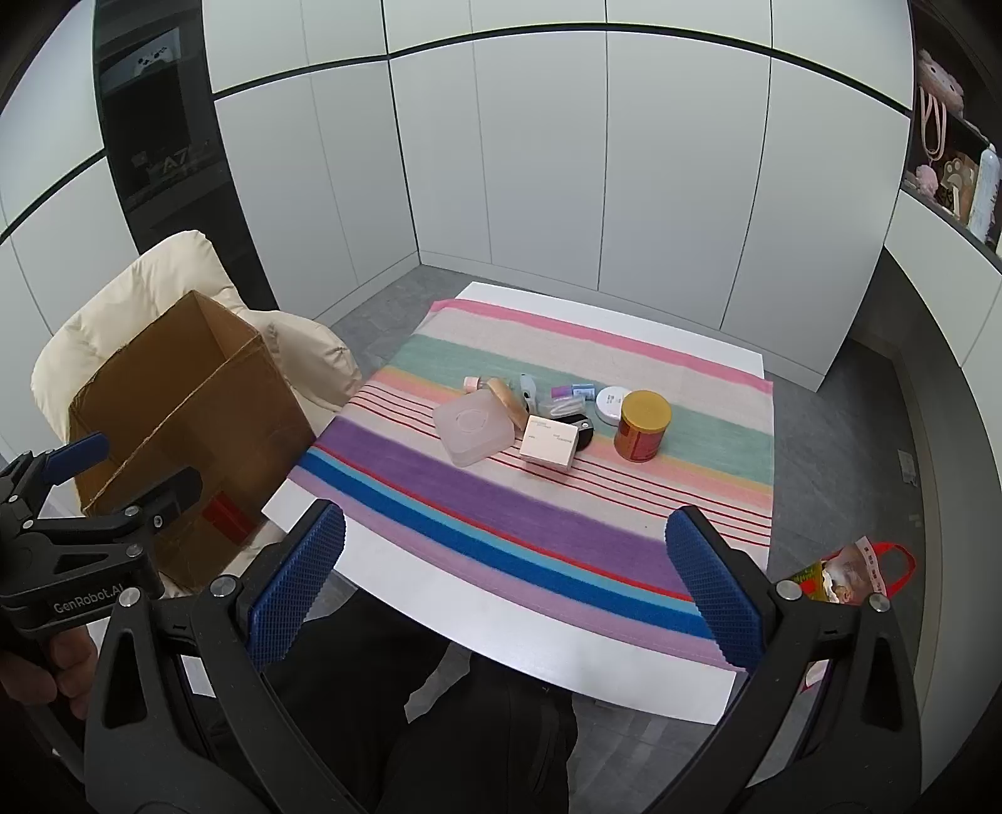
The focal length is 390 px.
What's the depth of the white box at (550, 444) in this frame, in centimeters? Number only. 37.9
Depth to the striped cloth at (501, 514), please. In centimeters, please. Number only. 38.3
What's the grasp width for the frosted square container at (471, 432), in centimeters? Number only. 8.4
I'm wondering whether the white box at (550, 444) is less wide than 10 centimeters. yes
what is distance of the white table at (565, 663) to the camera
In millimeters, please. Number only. 273
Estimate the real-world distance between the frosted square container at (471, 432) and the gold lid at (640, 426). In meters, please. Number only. 0.184
